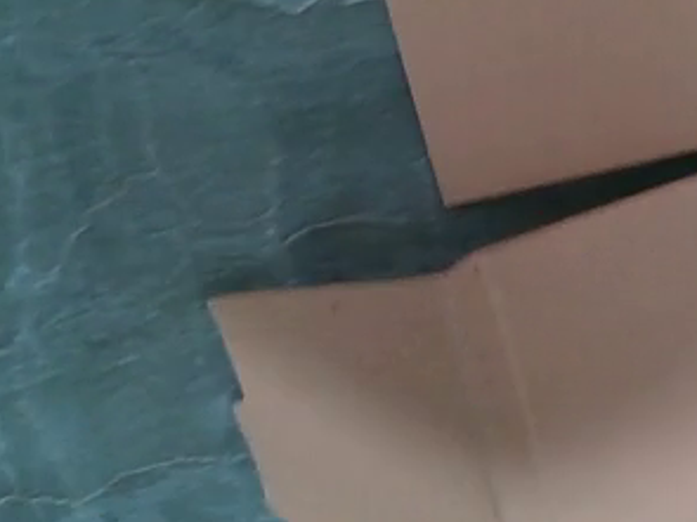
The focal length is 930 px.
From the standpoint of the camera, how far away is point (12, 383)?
143 millimetres

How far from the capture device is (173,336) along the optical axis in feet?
0.46

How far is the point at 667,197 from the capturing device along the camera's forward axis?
4.84 inches

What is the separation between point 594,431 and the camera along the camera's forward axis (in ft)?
0.42

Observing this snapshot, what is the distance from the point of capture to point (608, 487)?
12.8 centimetres

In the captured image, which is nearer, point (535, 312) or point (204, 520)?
point (535, 312)

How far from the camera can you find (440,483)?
0.426ft

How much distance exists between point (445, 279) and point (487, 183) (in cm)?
1.9

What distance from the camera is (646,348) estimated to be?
125 mm

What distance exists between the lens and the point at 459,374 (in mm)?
125

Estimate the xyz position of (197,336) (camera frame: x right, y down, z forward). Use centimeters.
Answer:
(-2.2, 1.1, 14.2)

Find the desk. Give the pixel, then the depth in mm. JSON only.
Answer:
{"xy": [34, 159], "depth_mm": 138}

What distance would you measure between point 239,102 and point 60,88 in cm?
2.5

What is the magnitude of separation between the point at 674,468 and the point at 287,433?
0.06 m

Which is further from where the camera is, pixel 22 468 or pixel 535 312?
pixel 22 468

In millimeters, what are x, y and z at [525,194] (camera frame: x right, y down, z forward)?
(26, -10, 134)

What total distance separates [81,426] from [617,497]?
0.08 metres
